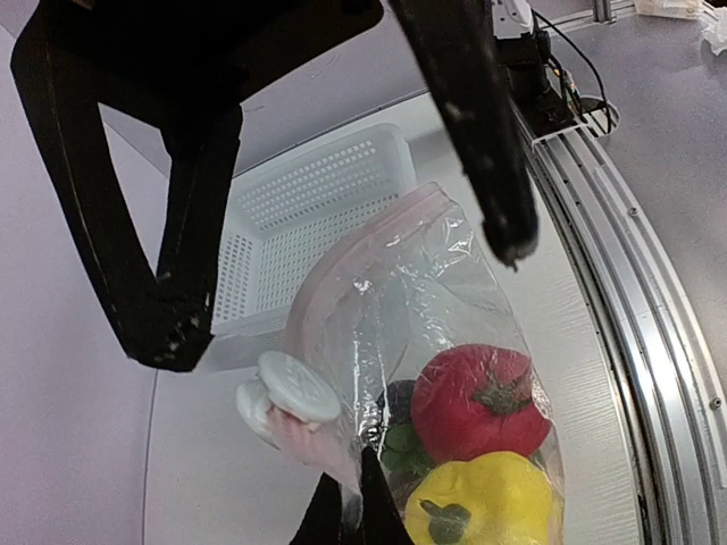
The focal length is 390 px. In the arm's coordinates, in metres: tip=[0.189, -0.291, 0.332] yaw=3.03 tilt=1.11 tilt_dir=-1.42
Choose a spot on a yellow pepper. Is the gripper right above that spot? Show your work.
Yellow pepper: at (489, 500)
Going straight down, the gripper lands at: (441, 477)
Gap right in the image ≈ 0.023 m
Gap up in the image ≈ -0.014 m
Image right, in the arm's axes = (cos(yaw), sin(yaw)) = (cos(3.03), sin(3.03)) = (-0.994, 0.111)
Image up, in the arm's axes = (-sin(yaw), cos(yaw)) = (-0.111, -0.994)
Move = gap right × image right + gap up × image up = 0.023 × (-0.994, 0.111) + (-0.014) × (-0.111, -0.994) = (-0.021, 0.016) m
Goal = tip + move = (0.189, -0.291) + (-0.021, 0.016) = (0.168, -0.275) m
Length of the move = √((-0.021)² + 0.016²) = 0.026 m
Lined up (within 0.02 m)? 0.026 ≥ 0.02, so no
